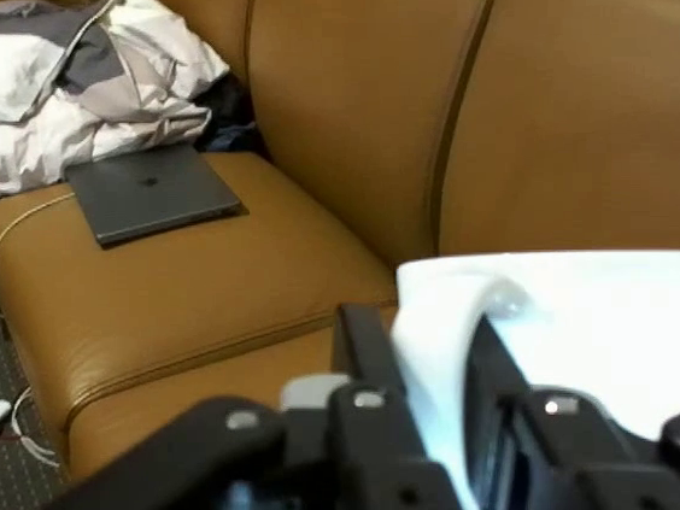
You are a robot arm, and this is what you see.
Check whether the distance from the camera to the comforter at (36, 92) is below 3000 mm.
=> yep
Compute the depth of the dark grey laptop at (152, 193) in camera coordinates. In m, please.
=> ~1.391 m
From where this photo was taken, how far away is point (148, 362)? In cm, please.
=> ~109.7 cm
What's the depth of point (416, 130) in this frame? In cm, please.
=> ~114.7 cm
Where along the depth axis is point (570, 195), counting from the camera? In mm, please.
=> ~927 mm
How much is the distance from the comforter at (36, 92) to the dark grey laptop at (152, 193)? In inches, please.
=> ~12.5 in
